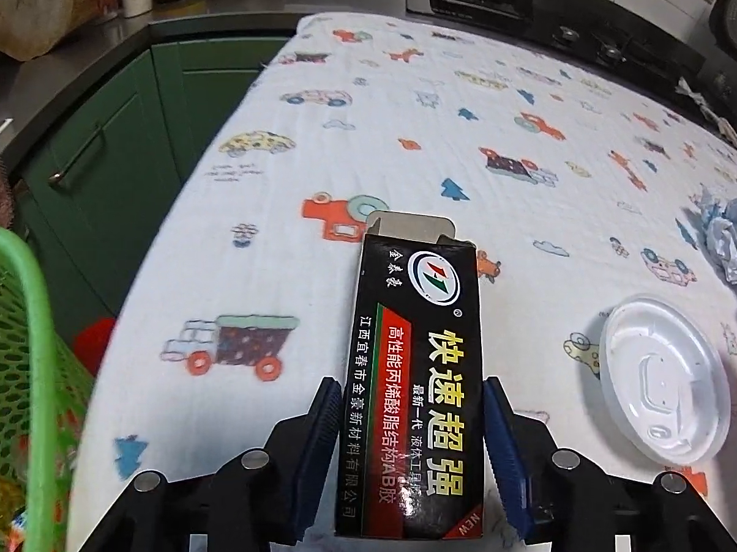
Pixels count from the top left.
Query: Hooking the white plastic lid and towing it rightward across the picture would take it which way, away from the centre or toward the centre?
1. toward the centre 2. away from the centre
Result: 2
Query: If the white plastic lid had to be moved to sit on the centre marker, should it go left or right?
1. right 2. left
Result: 2
